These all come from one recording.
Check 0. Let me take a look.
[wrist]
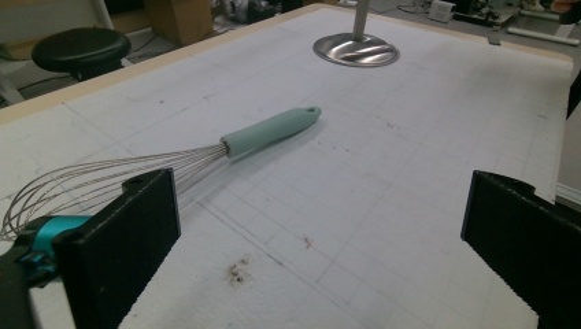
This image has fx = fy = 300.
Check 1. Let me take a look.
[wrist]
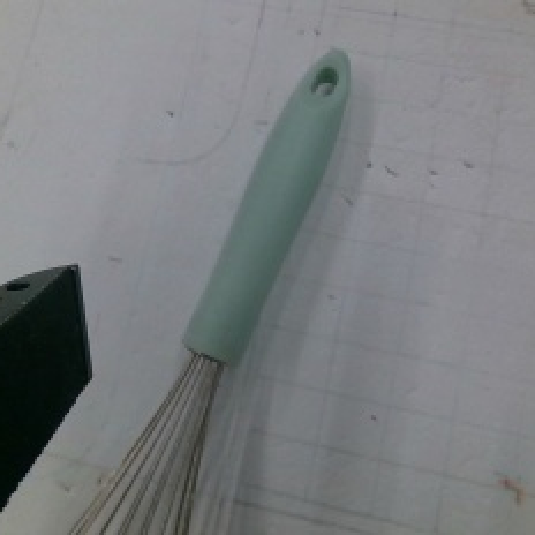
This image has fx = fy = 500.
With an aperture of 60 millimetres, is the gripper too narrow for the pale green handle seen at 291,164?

No.

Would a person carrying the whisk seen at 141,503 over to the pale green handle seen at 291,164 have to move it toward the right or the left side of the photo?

Right.

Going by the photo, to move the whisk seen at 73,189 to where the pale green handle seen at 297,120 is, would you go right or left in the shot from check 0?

Right.

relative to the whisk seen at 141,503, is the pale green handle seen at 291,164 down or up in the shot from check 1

Up.

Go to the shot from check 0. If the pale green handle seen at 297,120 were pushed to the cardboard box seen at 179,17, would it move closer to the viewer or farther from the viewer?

Farther.

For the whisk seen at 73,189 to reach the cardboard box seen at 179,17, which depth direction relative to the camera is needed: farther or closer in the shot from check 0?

Farther.

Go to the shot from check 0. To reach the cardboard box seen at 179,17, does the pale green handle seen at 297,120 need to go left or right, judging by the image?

Left.

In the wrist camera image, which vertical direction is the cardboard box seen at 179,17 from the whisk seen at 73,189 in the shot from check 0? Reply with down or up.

Up.

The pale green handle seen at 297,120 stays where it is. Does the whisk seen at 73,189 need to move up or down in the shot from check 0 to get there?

Up.

